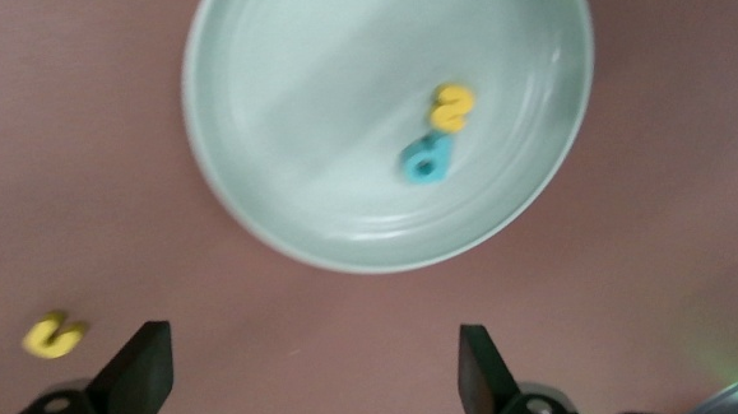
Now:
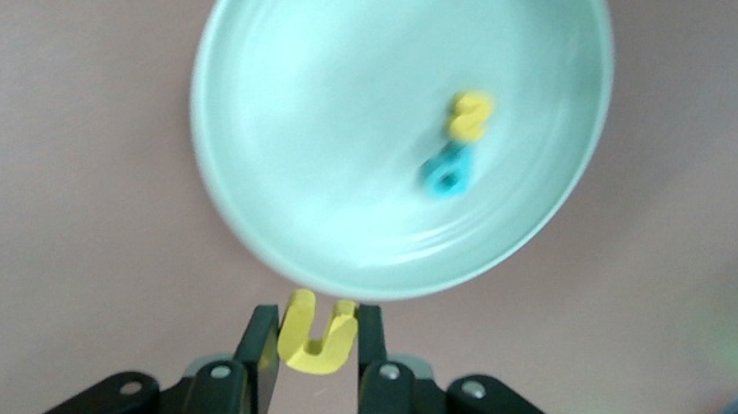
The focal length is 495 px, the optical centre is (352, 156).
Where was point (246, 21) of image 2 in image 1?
[239, 2]
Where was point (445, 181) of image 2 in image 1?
[423, 168]
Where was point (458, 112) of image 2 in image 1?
[440, 103]
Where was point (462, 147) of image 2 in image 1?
[441, 136]
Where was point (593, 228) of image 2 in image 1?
[569, 225]
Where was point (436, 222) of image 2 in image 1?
[413, 205]
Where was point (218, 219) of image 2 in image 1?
[206, 185]
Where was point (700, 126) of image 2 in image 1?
[686, 135]
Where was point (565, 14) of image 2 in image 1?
[552, 16]
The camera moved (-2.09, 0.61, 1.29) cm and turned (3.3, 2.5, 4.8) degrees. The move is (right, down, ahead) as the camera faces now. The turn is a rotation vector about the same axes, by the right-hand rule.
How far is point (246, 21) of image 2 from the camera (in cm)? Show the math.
Match in image 1: (239, 2)
Lens distortion: small
Without the rotation = (239, 2) rotated by (-3.3, -2.5, -4.8) degrees = (207, 42)
Shift in x = 207 − 246 = -39 px
Pixels from centre = 207 − 352 = -145 px
Depth = (focal length × move right − pixels from centre × move ahead) / shift = (495 × (-2.09) − (-145) × 1.29) / (-39) = (-1034.55 − (-187.05)) / (-39) = -847.5 / (-39) = 21.7 cm
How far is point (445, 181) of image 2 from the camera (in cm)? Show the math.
Match in image 1: (423, 168)
Lens distortion: small
Without the rotation = (423, 168) rotated by (-3.3, -2.5, -4.8) degrees = (403, 191)
Shift in x = 403 − 445 = -42 px
Pixels from centre = 403 − 352 = 51 px
Depth = (focal length × move right − pixels from centre × move ahead) / shift = (495 × (-2.09) − 51 × 1.29) / (-42) = (-1034.55 − 65.79) / (-42) = -1100.34 / (-42) = 26.2 cm
